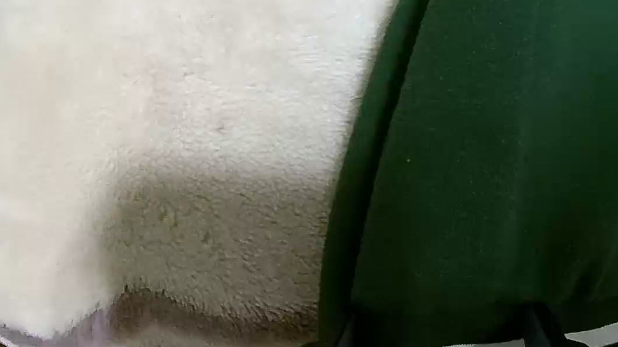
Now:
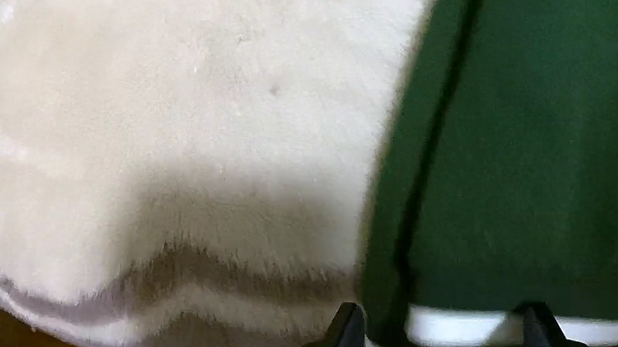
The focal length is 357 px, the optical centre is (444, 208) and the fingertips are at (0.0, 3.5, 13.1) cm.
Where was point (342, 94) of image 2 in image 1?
[290, 130]
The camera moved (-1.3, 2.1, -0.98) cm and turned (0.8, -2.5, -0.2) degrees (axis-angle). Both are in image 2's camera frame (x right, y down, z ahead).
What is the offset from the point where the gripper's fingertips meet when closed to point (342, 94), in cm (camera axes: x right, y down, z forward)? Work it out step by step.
Match in image 1: (290, 130)
Lens distortion: noticeable, but triangulation still works here
With the camera's turn undone = (290, 130) rotated by (-0.8, 2.5, 0.2) degrees = (309, 136)
Disparity in y = 136 - 94 = 42 px
Pixels from centre = 136 - 208 = -72 px
Depth = (focal length * move down - pixels from centre * move ahead) / disparity = (357 * 2.1 - (-72) * (-0.98)) / 42 = (749.7 - 70.56) / 42 = 679.14 / 42 = 16.2 cm
Right of the camera ~ -4.9 cm
Down from the camera ~ -5.5 cm
From the fingertips = (right, down, depth) - fingertips = (-4.9, -5.5, 16.2) - (0.0, 3.5, 13.1) = (-4.9, -9.0, 3.1) cm
Between the fingers? no
